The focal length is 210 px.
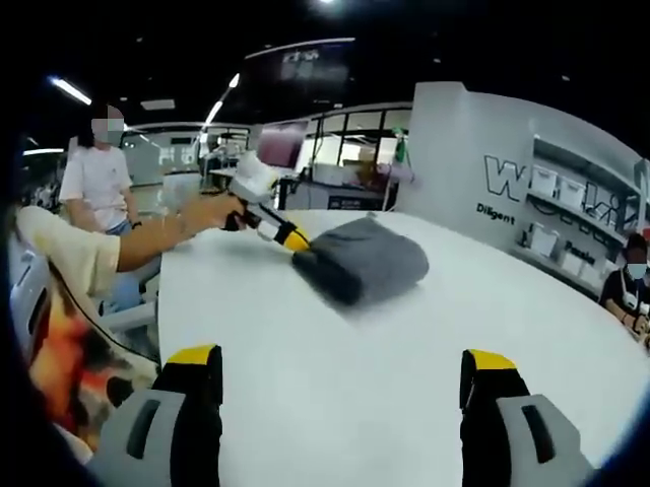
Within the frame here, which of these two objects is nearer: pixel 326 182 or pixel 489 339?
pixel 489 339

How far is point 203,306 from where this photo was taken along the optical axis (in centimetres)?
21.4

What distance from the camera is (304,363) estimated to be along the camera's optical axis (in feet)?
0.58

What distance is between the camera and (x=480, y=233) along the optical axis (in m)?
2.19

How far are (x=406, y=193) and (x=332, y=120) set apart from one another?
10.040 feet

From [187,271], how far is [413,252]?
360 mm

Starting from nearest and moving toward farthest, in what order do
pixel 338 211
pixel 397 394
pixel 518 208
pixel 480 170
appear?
1. pixel 397 394
2. pixel 338 211
3. pixel 518 208
4. pixel 480 170

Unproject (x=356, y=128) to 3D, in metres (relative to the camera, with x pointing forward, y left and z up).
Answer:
(3.981, -0.425, 2.651)

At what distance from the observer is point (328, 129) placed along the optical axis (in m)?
4.52

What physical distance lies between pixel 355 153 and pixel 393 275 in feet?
14.40

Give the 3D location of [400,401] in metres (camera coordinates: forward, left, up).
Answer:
(0.146, -0.054, -0.126)

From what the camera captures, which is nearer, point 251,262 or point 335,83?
point 251,262

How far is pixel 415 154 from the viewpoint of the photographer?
8.260 ft

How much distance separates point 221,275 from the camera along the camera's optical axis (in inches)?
11.27

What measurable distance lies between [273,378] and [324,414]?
5.2cm

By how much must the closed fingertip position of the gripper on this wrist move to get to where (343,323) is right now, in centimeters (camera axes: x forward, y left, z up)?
(11.2, 0.3, -2.5)

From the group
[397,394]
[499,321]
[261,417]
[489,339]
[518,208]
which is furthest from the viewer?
[518,208]

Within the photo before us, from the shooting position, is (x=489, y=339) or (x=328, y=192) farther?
(x=328, y=192)

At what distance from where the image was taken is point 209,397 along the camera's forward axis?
6.2cm

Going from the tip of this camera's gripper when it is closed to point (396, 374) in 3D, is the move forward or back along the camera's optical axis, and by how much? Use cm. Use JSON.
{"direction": "forward", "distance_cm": 4.8}

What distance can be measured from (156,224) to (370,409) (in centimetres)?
43.5

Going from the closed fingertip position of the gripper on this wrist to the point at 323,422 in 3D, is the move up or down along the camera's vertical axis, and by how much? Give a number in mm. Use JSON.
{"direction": "down", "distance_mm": 69}

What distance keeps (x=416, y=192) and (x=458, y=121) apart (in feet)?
3.84

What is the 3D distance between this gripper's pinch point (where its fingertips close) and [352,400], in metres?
0.07

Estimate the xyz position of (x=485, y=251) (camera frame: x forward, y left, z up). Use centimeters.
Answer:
(74.0, -62.0, 1.0)

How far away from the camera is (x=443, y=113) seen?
2.11 meters

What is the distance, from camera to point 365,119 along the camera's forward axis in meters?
3.79
